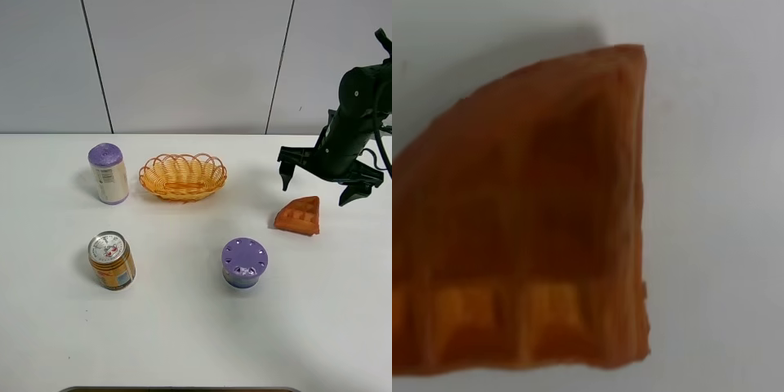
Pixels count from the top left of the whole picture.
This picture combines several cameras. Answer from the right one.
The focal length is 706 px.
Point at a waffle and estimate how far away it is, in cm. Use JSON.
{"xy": [503, 230], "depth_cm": 16.4}
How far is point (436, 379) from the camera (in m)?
0.207
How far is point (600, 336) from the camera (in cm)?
17.3
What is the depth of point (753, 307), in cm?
19.8
